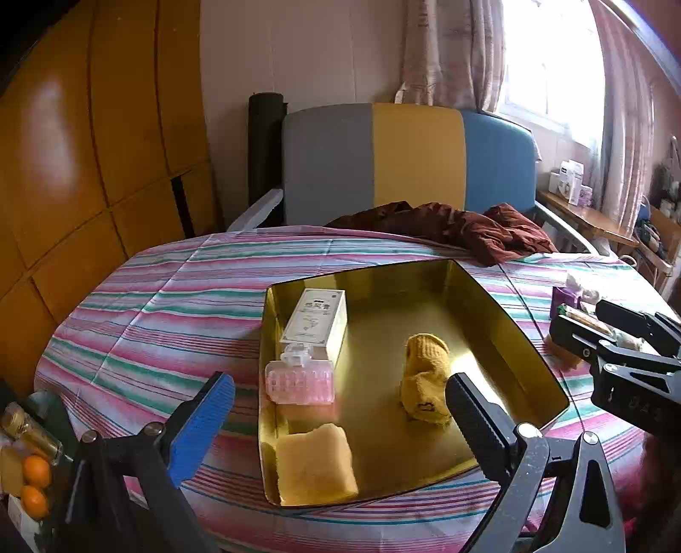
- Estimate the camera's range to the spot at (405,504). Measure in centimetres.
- about 16.2 cm
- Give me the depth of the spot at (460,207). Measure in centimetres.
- about 93.9 cm
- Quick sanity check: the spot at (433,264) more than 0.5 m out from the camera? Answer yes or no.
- no
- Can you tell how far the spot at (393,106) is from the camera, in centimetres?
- about 82.8 cm
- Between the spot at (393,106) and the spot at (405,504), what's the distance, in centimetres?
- about 116.1 cm
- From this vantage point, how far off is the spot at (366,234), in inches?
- about 21.8 in
